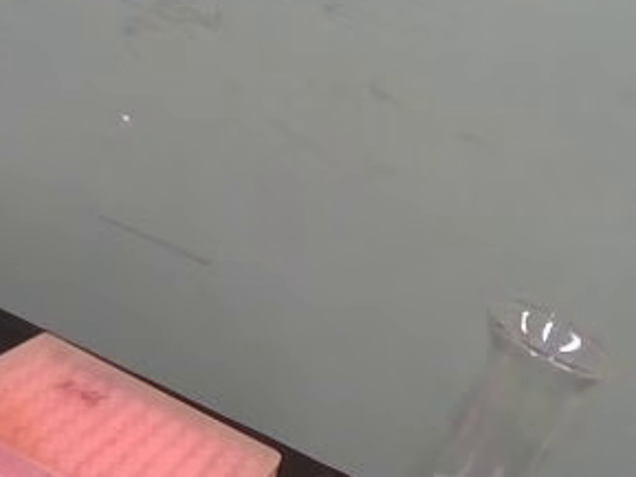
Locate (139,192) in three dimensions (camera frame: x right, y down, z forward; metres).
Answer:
(-0.148, -0.038, 0.714)

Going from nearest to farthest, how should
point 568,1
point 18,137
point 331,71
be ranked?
1. point 568,1
2. point 331,71
3. point 18,137

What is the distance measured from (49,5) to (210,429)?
0.479 meters

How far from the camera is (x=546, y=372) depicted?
0.266 meters

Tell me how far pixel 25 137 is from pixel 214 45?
0.188m

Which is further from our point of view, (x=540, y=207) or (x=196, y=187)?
(x=196, y=187)

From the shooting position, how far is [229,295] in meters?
0.714

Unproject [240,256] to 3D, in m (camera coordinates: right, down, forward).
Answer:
(-0.063, 0.015, 0.705)

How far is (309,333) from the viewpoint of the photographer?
705 millimetres

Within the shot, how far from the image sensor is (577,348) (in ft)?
0.942

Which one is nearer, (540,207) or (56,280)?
(540,207)

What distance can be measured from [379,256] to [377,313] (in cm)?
4.6

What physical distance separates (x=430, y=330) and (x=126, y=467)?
0.416 m

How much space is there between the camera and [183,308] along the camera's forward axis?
727 mm

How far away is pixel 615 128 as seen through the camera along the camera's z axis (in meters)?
0.620

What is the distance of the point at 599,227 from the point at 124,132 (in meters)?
0.370

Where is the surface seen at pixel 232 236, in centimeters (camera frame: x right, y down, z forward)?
(-7.0, -0.1, 70.3)

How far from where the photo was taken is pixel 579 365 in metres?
0.274

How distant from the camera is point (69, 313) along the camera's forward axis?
757 millimetres

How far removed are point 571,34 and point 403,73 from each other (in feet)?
0.371

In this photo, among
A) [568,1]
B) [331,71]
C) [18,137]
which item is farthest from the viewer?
[18,137]

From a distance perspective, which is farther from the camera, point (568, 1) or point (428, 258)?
point (428, 258)

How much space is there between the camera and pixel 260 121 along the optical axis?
0.677m
